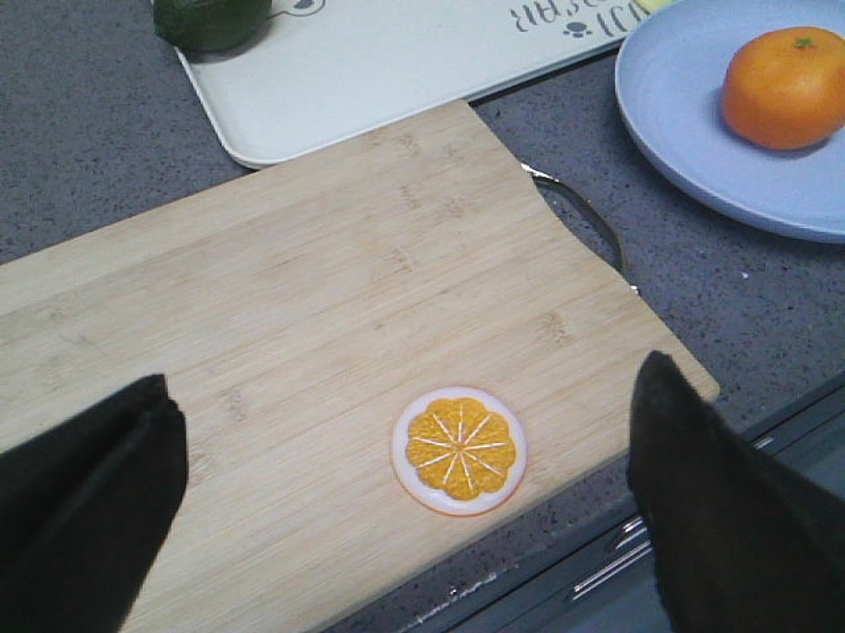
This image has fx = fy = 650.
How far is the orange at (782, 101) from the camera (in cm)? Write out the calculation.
True size ≈ 6.7 cm
Endpoints: (782, 29), (782, 148)
Size in pixels = 148 - 29 = 119 px
Depth = focal length * true size / size in pixels = 650 * 6.7 / 119 = 36.6 cm
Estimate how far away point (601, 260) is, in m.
0.339
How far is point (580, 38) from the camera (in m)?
0.473
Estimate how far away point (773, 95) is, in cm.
36.5
